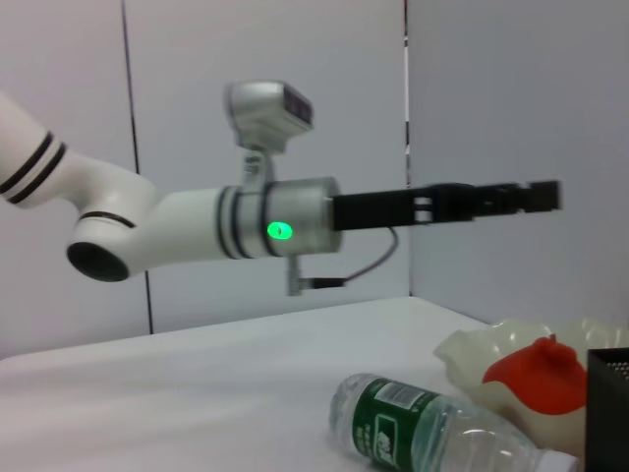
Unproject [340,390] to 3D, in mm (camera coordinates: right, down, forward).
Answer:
(15, 121, 471)

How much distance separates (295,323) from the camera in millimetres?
836

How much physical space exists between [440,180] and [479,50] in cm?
18.6

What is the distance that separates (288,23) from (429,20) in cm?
19.9

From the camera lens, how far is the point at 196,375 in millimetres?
652

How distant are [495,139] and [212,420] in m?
0.470

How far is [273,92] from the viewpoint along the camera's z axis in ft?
1.472

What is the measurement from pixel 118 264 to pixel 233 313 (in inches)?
15.23

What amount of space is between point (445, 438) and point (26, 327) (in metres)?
0.610

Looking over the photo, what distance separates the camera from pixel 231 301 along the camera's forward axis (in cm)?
88.0

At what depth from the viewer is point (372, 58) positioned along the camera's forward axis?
89.1 cm

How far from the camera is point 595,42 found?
0.591m

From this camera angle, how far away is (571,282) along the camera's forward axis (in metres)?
0.651

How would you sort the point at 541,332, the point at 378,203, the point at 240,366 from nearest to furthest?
the point at 378,203, the point at 541,332, the point at 240,366

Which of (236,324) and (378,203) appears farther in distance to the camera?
(236,324)

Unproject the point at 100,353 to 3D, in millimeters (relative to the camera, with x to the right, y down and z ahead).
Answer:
(-272, 143, 740)

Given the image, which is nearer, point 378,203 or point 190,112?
point 378,203

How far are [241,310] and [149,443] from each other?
1.292 feet

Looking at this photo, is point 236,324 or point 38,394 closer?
point 38,394

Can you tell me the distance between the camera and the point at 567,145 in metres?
0.637

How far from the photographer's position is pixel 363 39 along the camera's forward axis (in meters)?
0.883

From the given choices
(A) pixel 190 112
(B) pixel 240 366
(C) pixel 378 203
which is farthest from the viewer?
(A) pixel 190 112

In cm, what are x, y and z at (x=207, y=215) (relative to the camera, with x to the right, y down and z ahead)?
(-9.3, -1.8, 49.0)
